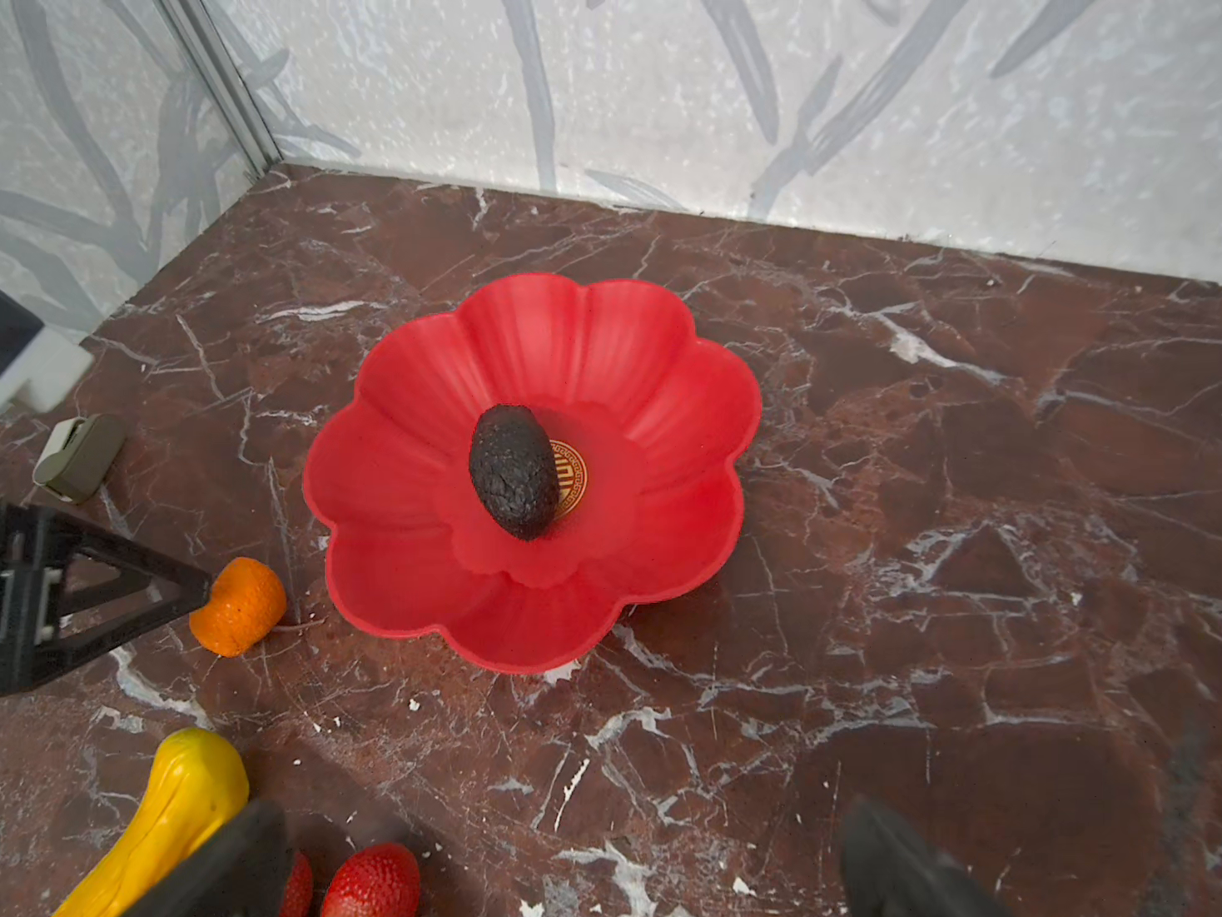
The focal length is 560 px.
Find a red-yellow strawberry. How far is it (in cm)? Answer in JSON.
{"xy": [370, 904], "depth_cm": 22.5}
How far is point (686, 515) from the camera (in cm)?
29.8
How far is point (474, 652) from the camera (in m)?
0.253
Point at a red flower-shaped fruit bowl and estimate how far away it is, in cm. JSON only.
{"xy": [642, 401], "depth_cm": 36.0}
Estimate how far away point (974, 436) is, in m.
0.324
